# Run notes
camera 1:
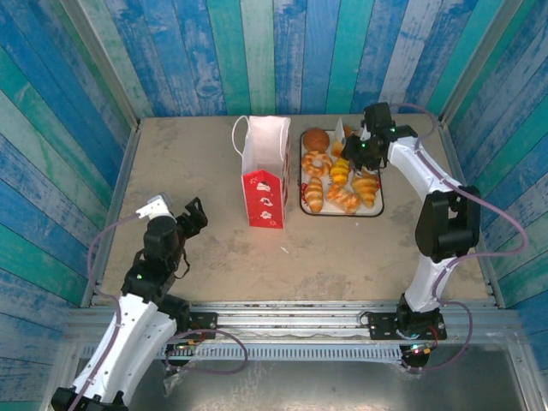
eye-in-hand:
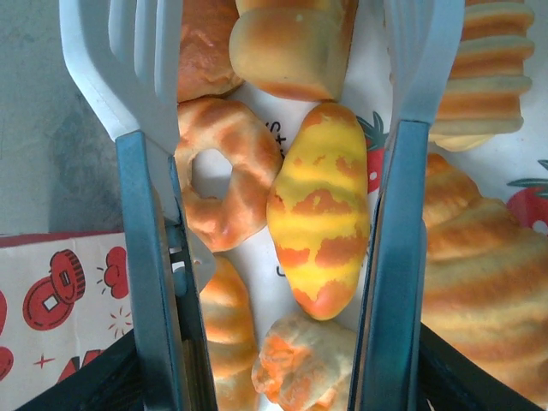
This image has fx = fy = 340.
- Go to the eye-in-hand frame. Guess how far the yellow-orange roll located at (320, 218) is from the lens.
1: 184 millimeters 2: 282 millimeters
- 1
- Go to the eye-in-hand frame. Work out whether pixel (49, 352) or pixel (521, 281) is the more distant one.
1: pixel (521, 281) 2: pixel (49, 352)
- 2
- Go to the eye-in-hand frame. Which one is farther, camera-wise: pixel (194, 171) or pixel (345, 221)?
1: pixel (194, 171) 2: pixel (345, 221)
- 1
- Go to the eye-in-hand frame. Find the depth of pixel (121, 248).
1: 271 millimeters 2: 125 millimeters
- 1
